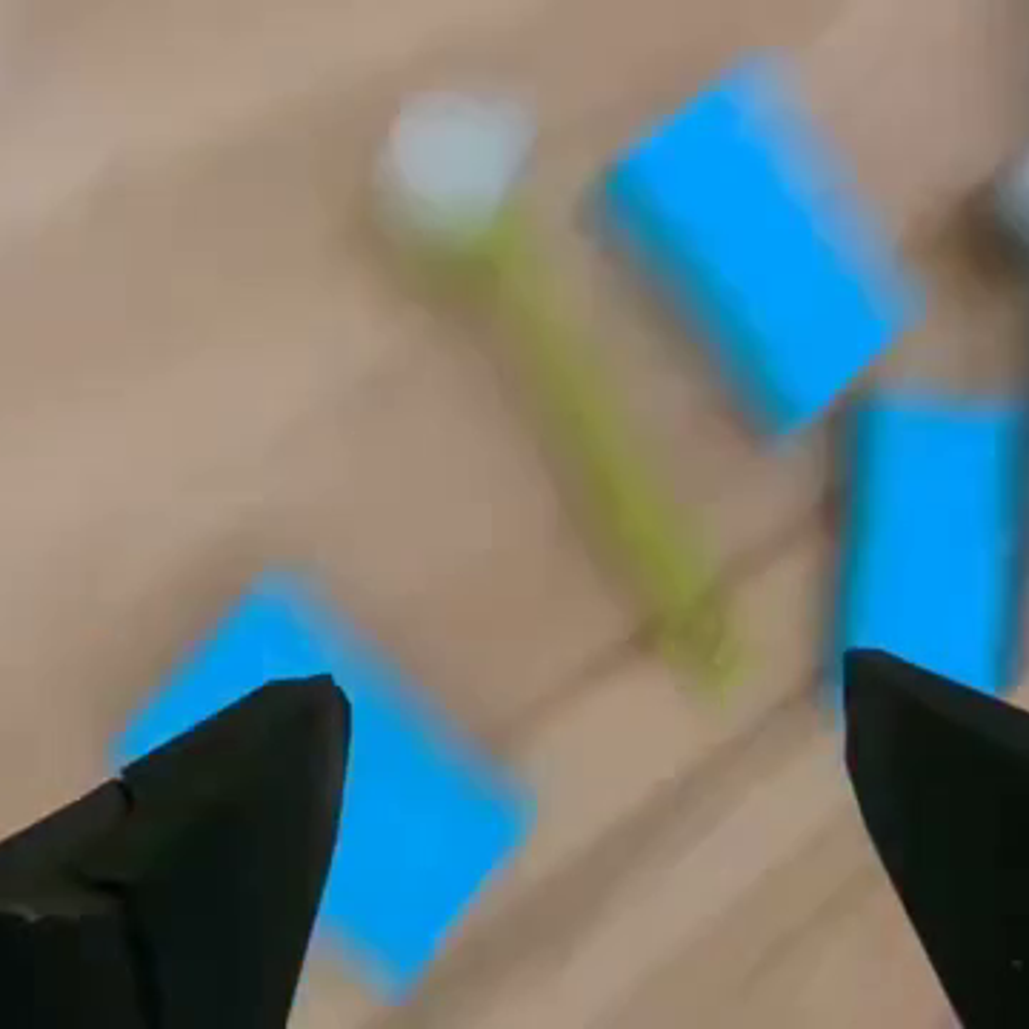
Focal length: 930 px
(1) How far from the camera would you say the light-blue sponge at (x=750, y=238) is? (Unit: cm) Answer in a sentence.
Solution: In camera coordinates, the light-blue sponge at (x=750, y=238) has a depth of 30.1 cm.
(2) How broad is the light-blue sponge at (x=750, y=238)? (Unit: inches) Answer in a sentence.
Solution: A grasp on the light-blue sponge at (x=750, y=238) requires a jaw opening of about 4.1 in.
